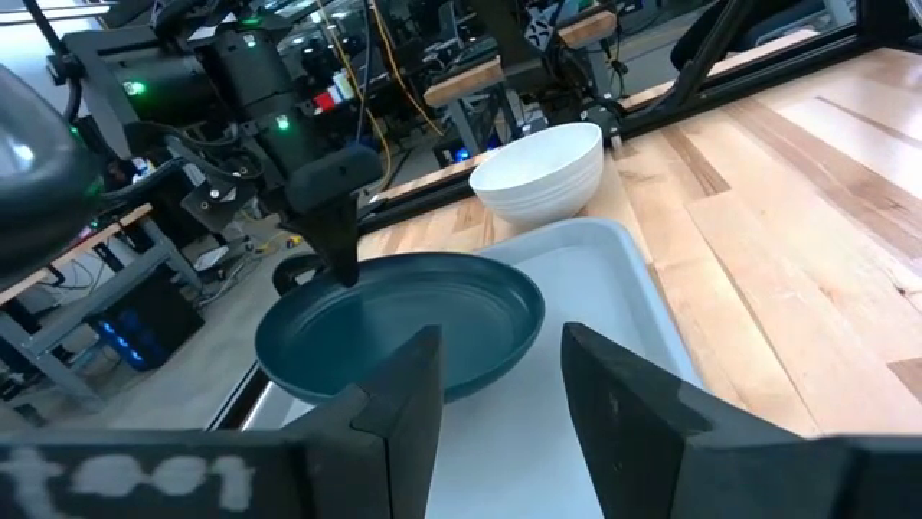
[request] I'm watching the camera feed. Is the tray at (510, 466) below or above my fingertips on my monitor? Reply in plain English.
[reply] The tray at (510, 466) appears below the fingertips in the photo.
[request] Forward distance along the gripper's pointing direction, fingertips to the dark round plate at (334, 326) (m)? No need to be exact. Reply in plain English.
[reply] Looking down the gripper's axis, the fingertips are behind the dark round plate at (334, 326) by 0.22 m.
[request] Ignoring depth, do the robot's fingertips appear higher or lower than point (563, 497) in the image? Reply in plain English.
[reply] In the image, the robot's fingertips appear higher than point (563, 497).
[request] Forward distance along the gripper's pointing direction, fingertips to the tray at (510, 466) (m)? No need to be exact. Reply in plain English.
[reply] Looking down the gripper's axis, the fingertips are behind the tray at (510, 466) by 0.13 m.
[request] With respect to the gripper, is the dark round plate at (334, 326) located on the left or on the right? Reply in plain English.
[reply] The side of the gripper that the dark round plate at (334, 326) is on is the left.
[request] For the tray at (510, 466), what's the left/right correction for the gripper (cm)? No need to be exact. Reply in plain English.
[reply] The arm's lateral step to align the jaws with the tray at (510, 466) is 2 cm right.
